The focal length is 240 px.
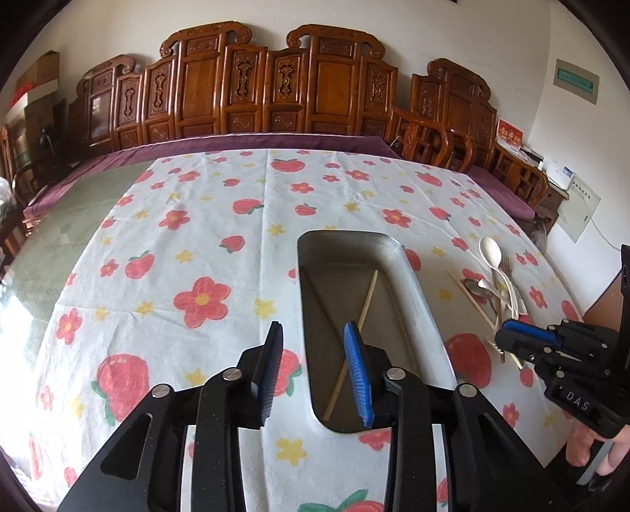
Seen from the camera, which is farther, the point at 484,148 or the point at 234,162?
the point at 484,148

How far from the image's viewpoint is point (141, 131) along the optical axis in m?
0.944

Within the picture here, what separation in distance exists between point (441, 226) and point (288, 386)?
15.46 inches

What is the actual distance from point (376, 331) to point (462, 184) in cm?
63.7

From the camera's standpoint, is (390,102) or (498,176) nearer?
(390,102)

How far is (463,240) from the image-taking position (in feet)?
1.302

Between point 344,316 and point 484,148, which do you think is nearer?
point 344,316

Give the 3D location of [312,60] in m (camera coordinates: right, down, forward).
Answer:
(-0.011, -1.061, 0.900)

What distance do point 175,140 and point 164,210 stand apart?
3.103ft

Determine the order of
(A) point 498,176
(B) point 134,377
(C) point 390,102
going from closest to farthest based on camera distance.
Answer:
(B) point 134,377 → (C) point 390,102 → (A) point 498,176

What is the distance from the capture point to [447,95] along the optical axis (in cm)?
102.2

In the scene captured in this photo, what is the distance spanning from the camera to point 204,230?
0.339 m

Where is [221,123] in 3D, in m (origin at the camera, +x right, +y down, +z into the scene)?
(-0.484, -0.751, 1.025)

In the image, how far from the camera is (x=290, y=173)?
1.624 feet

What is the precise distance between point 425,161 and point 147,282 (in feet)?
3.294

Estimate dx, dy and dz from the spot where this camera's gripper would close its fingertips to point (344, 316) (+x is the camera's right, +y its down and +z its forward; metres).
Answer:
(0.033, 0.018, 0.131)

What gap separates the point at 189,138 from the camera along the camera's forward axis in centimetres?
100.2

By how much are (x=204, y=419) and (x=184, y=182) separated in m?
0.508

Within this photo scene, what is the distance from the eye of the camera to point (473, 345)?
24.5 cm

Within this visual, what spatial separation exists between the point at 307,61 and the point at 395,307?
4.170 ft

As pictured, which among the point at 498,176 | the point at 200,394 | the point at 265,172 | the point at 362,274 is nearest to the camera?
the point at 200,394

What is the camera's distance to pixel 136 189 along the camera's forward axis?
42.1 cm

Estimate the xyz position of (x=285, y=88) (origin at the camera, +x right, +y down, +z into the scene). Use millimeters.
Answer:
(-147, -913, 976)

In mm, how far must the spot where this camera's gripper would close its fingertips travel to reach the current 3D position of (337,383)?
108

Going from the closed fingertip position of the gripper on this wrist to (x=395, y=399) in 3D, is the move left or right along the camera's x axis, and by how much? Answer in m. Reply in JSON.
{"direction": "right", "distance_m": 0.028}

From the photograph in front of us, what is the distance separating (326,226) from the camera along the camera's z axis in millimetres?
372

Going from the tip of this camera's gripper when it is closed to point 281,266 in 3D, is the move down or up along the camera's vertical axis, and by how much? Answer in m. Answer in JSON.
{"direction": "up", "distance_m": 0.037}
